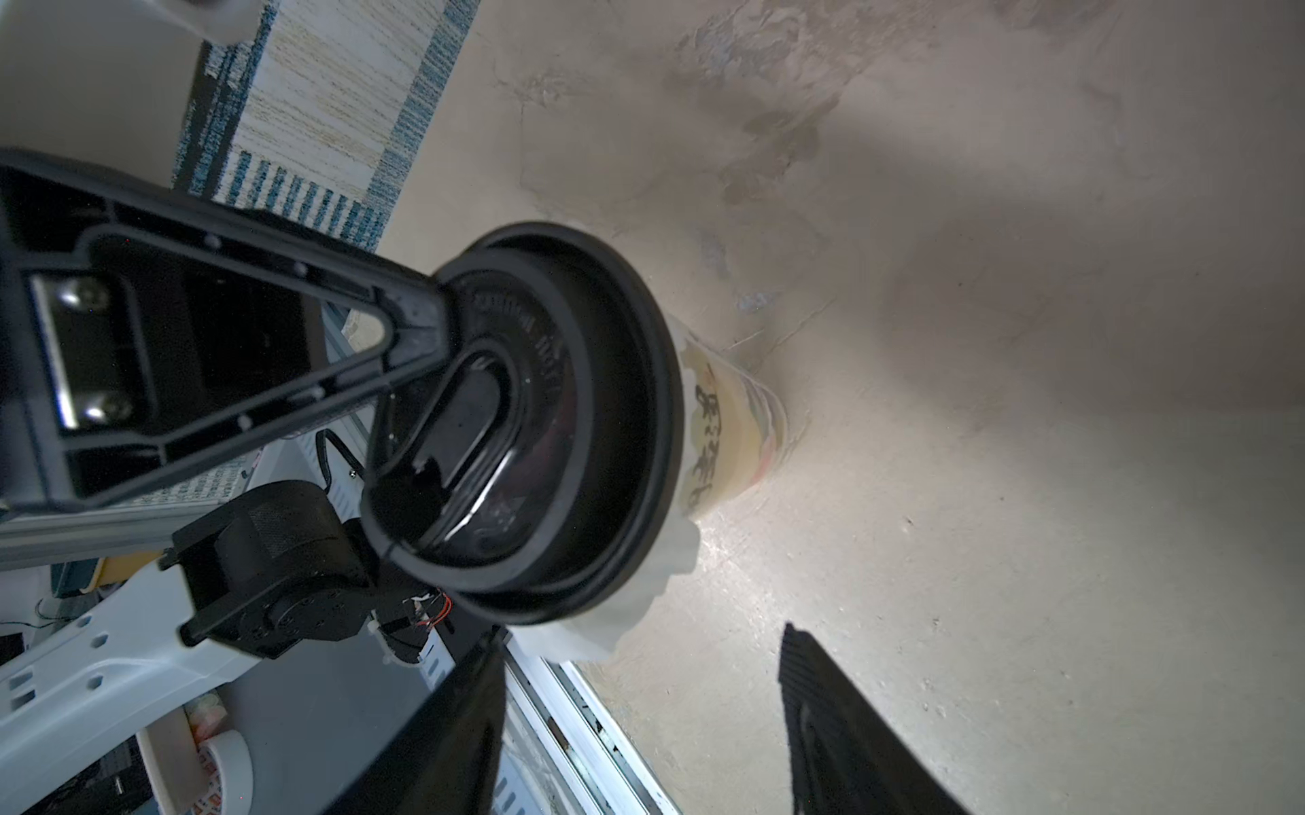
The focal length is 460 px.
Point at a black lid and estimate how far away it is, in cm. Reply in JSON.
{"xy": [523, 477], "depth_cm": 9.7}
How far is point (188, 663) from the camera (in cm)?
24.0
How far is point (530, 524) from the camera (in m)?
0.095
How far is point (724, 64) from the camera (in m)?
0.287
